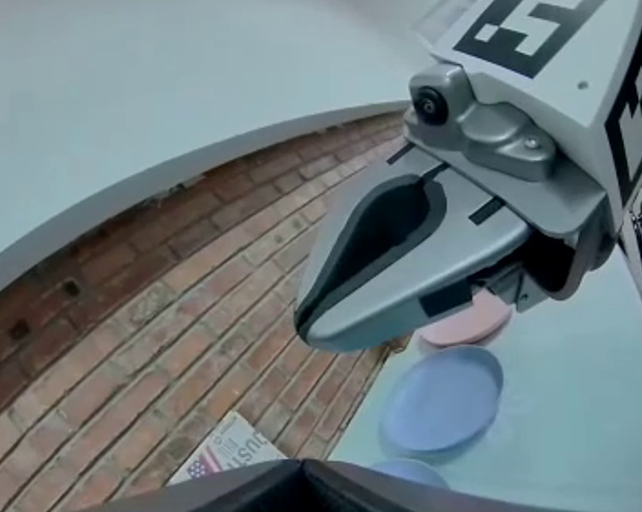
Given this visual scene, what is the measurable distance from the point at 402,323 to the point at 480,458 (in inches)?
15.10

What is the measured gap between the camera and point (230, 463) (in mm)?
367

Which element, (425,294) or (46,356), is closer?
(425,294)

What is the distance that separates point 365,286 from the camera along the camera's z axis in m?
0.11

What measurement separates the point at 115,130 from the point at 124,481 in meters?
0.62

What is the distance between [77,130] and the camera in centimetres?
38.5

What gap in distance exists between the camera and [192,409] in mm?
416

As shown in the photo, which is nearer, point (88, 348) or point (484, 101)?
point (484, 101)

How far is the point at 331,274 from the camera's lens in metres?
0.13

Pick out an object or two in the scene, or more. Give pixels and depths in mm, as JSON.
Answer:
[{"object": "smaller blue plate", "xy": [444, 405], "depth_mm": 442}]

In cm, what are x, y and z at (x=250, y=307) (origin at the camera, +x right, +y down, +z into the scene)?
(-15.5, 10.9, 58.7)

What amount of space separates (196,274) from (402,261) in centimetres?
52.9

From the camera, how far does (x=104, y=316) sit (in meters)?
0.41

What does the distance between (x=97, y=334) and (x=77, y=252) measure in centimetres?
16.8

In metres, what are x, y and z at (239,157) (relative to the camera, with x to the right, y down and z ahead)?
(-0.222, -0.284, 0.767)

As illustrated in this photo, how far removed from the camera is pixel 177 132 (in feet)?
1.66

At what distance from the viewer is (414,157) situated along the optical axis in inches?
5.47

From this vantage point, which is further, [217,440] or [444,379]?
[444,379]
